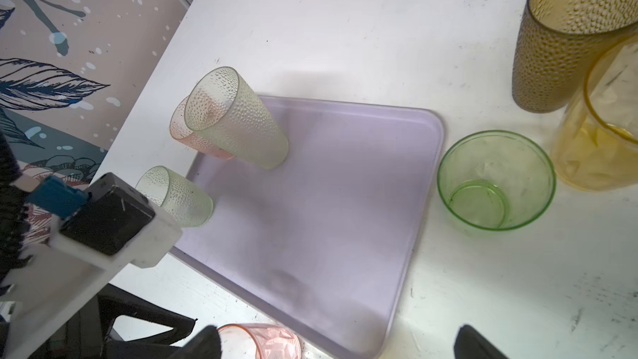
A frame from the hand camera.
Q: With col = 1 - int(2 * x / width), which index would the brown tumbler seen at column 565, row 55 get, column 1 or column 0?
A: column 0
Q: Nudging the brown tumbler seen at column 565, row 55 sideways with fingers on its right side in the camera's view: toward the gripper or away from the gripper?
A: toward the gripper
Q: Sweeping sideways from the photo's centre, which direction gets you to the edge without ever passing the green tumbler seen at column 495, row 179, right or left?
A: left
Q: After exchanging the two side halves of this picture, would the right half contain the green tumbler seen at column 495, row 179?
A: no
